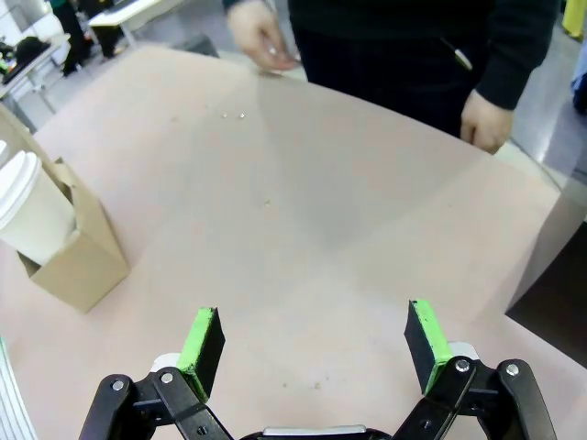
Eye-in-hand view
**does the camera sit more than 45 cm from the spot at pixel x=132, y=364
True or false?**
False.

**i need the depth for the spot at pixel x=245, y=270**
31.8 cm.

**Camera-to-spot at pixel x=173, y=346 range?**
28.9 cm.

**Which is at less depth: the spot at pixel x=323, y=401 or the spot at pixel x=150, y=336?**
The spot at pixel x=323, y=401.

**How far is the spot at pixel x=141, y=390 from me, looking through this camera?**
9.1 cm.

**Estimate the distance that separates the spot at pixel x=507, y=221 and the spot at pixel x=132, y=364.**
39.7 cm.

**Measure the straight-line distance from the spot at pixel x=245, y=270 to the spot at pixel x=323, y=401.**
14.3 cm.

